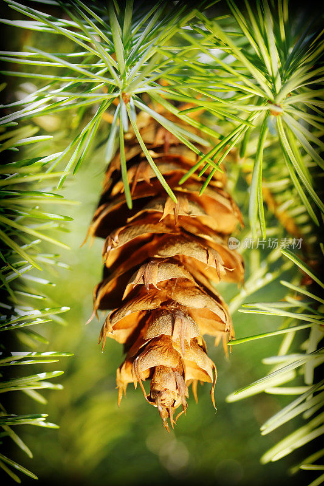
The real-world width of the pine cone at 164,268 is close to 1.2in.
At its longest, the pine cone at 164,268 measures roughly 2.8in.
